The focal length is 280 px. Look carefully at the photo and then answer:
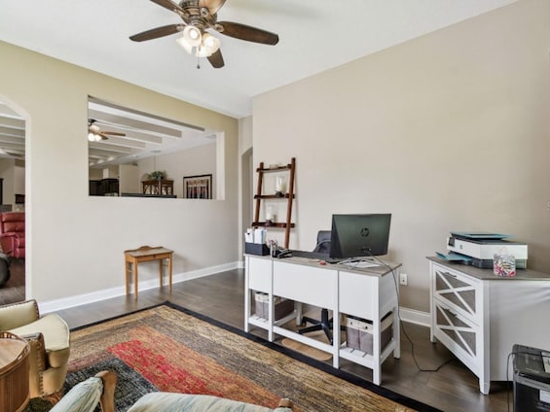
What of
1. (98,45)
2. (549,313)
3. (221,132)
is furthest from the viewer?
(221,132)

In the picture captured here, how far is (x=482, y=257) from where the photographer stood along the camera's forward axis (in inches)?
77.2

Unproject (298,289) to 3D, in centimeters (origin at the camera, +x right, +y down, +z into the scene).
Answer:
(20, 69, 228)

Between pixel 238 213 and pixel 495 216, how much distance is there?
412cm

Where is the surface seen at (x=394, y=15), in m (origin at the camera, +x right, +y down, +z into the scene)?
(1.13, -1.79, 2.54)

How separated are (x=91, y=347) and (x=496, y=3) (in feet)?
15.3

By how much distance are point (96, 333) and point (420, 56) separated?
4.26 metres

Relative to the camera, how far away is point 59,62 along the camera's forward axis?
3.41 metres

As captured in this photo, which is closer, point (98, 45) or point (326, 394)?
point (326, 394)

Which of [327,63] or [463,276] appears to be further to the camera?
[327,63]

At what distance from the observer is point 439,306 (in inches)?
88.8

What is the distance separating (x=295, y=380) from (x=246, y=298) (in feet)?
2.96

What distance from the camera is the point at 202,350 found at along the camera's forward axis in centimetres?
235

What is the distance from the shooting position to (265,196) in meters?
4.22

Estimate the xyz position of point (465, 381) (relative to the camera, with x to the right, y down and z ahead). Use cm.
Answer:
(132, 122, 186)

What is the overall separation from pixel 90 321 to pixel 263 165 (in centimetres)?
291

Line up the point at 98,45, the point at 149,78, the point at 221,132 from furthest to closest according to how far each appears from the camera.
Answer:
1. the point at 221,132
2. the point at 149,78
3. the point at 98,45

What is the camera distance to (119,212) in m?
3.91

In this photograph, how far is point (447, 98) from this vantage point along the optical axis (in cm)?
267

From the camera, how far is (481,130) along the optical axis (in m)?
2.48

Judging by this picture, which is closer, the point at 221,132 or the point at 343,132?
the point at 343,132

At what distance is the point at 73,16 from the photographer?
8.60 ft

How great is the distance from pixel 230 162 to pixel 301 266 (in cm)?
354
